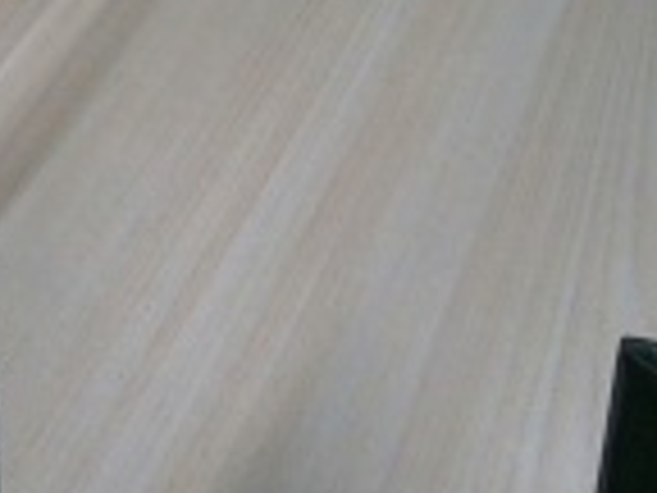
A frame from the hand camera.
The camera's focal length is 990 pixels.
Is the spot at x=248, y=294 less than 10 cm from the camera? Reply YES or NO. NO.
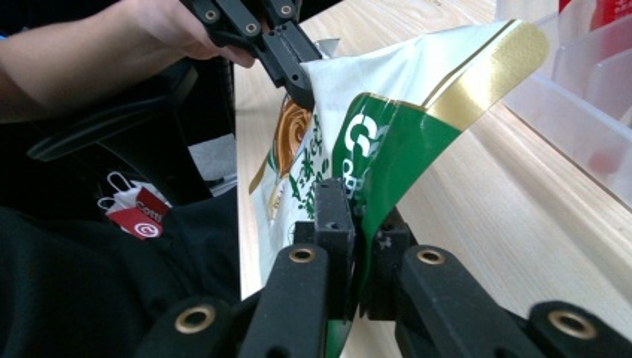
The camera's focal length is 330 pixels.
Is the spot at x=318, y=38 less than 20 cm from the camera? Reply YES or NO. NO.
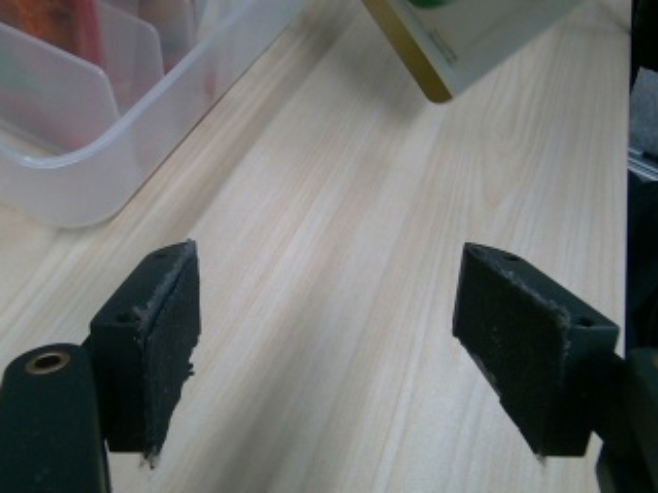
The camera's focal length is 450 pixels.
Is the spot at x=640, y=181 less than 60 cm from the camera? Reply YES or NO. YES.
